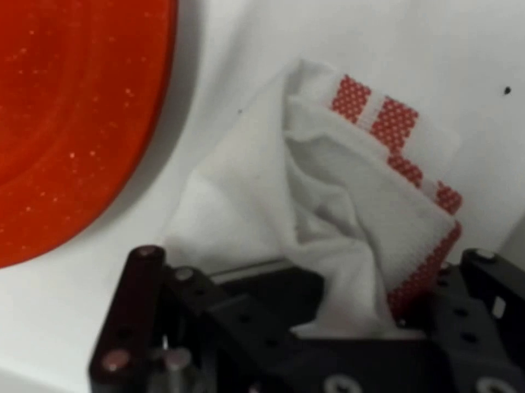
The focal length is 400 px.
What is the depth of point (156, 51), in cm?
14.5
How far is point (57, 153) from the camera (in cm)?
17.3
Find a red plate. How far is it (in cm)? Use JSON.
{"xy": [24, 81], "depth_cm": 17.3}
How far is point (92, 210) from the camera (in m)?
0.170
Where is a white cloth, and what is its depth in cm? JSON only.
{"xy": [308, 194], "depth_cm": 13.1}
